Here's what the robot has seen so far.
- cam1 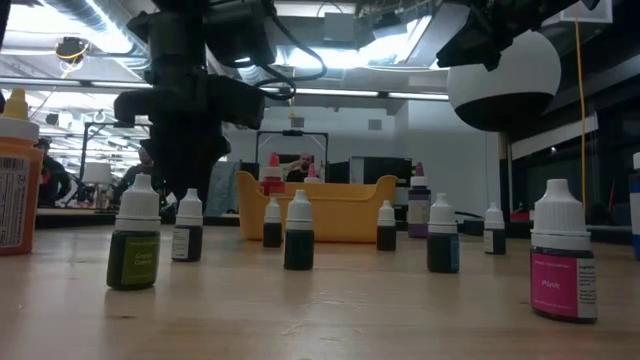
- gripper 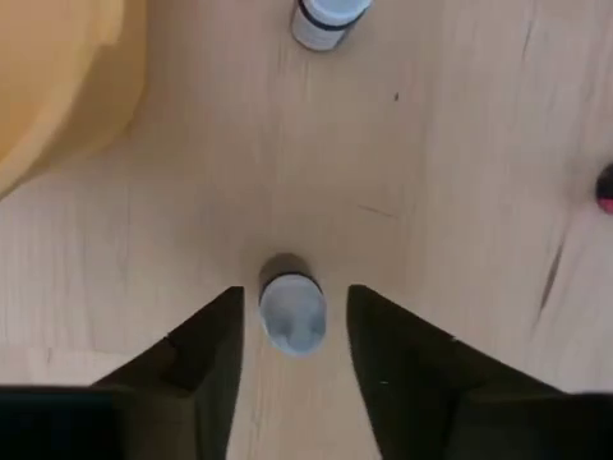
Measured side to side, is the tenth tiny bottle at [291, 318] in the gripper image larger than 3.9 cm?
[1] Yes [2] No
[2]
